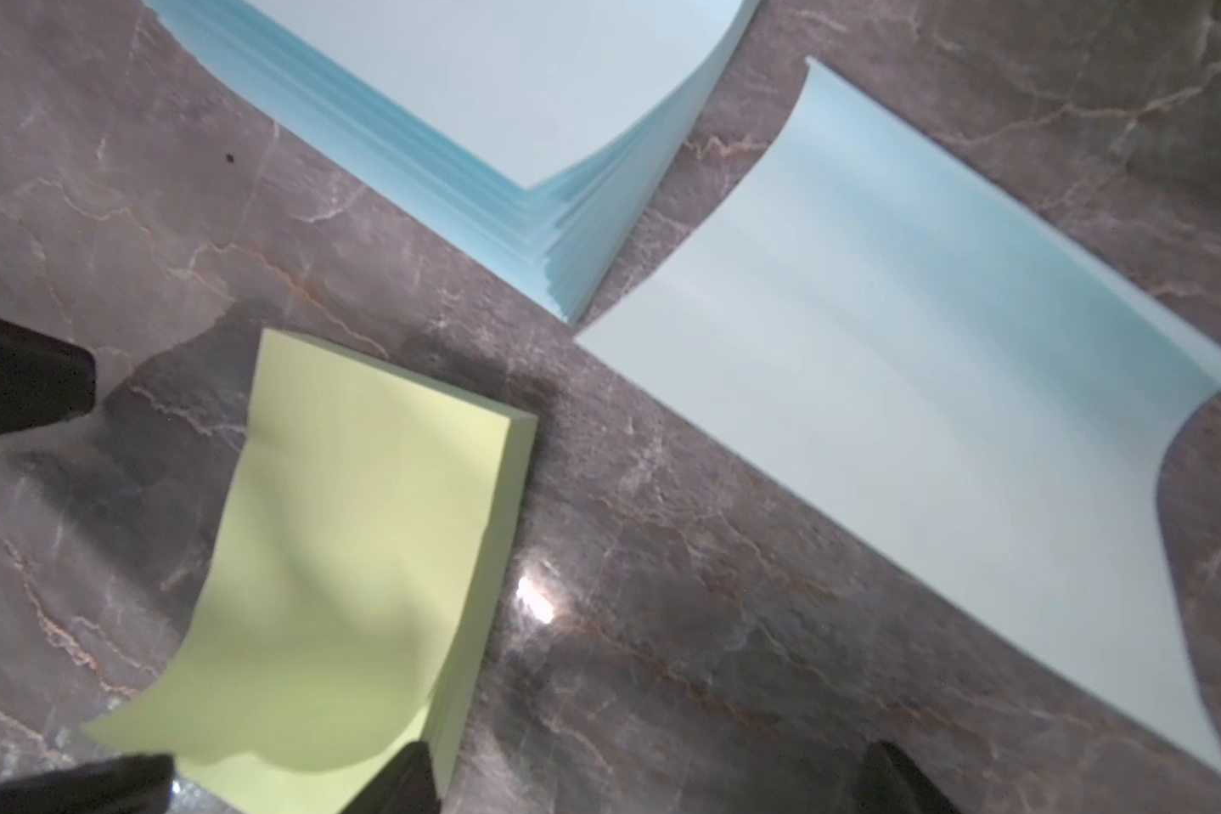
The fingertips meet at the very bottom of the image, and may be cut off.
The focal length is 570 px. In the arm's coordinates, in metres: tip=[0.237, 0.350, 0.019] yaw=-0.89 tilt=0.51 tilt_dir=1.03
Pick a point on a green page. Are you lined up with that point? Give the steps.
Green page: pixel (331, 636)
Going straight down, the gripper lands at: (658, 743)
Gap right in the image ≈ -0.057 m
Gap up in the image ≈ 0.019 m
Image right, in the arm's axes = (cos(yaw), sin(yaw)) = (cos(-0.89), sin(-0.89)) = (0.629, -0.777)
Image up, in the arm's axes = (-sin(yaw), cos(yaw)) = (0.777, 0.629)
Move = gap right × image right + gap up × image up = -0.057 × (0.629, -0.777) + 0.019 × (0.777, 0.629) = (-0.021, 0.056) m
New position = tip + move = (0.237, 0.350) + (-0.021, 0.056) = (0.216, 0.406) m
Length of the move = √((-0.021)² + 0.056²) = 0.060 m
Lined up (within 0.02 m)? 0.060 ≥ 0.02, so no
